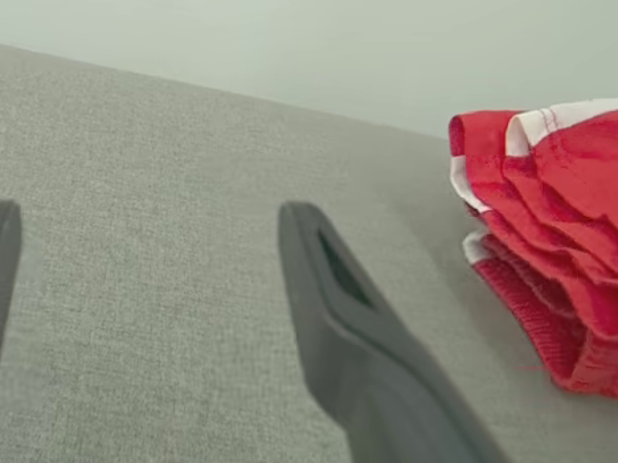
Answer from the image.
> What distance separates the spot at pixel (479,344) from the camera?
306 mm
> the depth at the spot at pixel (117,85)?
391 mm
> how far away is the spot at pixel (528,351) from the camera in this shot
315 mm
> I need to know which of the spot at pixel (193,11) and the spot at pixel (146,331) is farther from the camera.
the spot at pixel (193,11)
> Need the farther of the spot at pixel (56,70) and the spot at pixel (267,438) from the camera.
the spot at pixel (56,70)
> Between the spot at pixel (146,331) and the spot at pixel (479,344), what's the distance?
148 mm
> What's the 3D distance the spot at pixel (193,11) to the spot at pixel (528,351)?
385 mm
